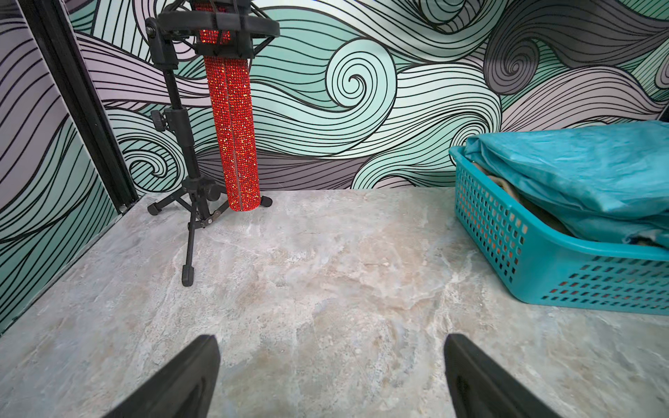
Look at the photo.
1. Say the depth of the turquoise basket at (507,238).
Roughly 27.3 cm.
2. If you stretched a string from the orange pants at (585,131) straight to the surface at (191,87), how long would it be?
I can't find the orange pants in this picture.
